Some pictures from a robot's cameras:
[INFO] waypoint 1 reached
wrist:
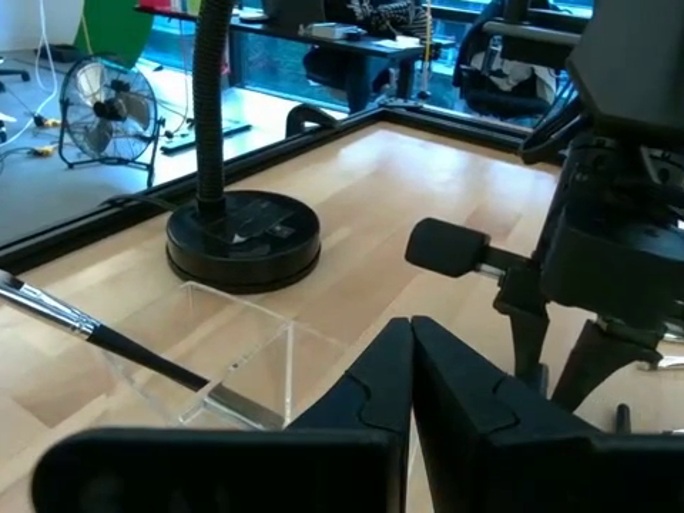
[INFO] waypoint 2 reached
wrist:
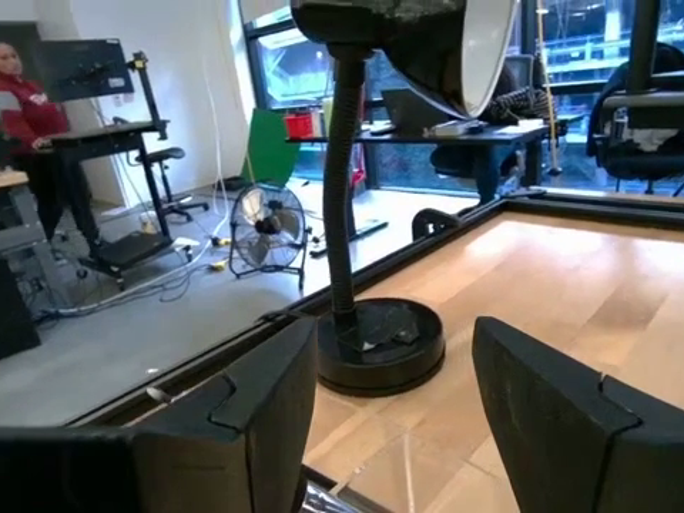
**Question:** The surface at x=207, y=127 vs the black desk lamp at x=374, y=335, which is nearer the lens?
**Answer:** Comparing the surface at x=207, y=127 with the black desk lamp at x=374, y=335, the nearer to the camera is the black desk lamp at x=374, y=335.

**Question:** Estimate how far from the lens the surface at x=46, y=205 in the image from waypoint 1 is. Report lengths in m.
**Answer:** Seen from the camera, the surface at x=46, y=205 in the image from waypoint 1 lies at a depth of 2.150 m.

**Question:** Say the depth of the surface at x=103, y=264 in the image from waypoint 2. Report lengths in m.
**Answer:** The camera is separated from the surface at x=103, y=264 in the image from waypoint 2 by 2.995 m.

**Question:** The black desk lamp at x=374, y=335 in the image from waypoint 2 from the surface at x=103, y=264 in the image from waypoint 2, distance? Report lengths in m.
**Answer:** The distance of the black desk lamp at x=374, y=335 in the image from waypoint 2 from the surface at x=103, y=264 in the image from waypoint 2 is about 3.023 m.

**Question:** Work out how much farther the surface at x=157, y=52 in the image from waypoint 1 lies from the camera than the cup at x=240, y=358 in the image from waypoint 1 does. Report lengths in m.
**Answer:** The range offset of the surface at x=157, y=52 in the image from waypoint 1 beyond the cup at x=240, y=358 in the image from waypoint 1 is 3.578 m.

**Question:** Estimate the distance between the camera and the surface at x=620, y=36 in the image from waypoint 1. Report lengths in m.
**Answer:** Seen from the camera, the surface at x=620, y=36 in the image from waypoint 1 lies at a depth of 0.163 m.

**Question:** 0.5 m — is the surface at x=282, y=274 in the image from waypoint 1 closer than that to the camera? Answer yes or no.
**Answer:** yes

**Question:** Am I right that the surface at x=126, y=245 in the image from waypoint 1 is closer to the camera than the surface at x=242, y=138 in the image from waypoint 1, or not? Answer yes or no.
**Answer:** yes

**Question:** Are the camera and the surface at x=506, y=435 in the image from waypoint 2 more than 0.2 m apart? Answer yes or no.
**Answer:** no

